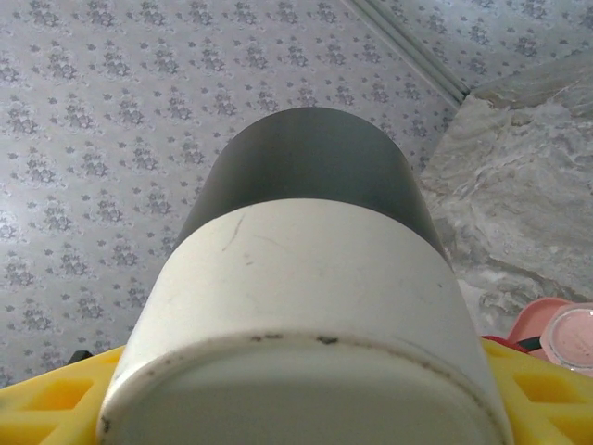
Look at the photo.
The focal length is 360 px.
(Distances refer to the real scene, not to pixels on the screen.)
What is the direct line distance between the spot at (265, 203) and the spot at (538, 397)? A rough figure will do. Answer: 3 inches
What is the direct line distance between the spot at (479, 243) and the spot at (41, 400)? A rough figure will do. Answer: 23 inches
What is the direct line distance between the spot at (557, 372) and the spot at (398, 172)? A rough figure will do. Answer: 2 inches
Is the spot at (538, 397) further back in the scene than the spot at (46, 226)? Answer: nope
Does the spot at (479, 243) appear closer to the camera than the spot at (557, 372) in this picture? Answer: nope
